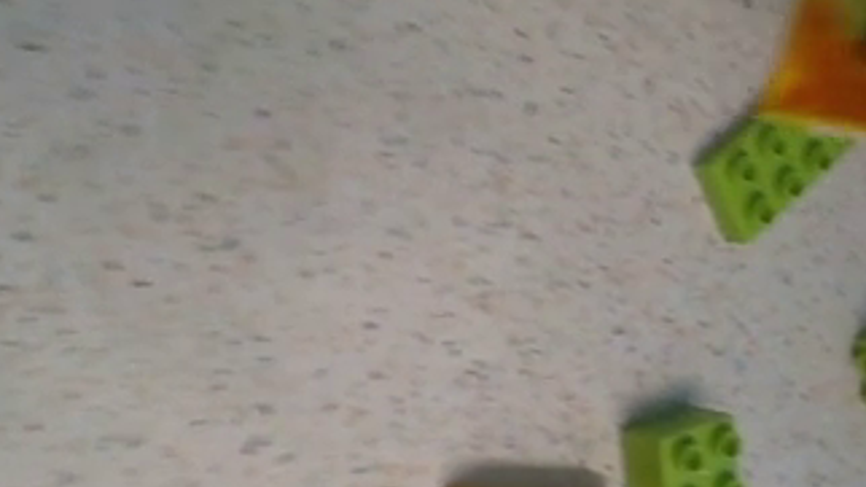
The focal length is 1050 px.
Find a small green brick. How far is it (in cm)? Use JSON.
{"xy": [684, 453], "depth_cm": 32.0}
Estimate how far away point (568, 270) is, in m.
0.322
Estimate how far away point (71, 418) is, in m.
0.258
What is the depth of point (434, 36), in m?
0.294
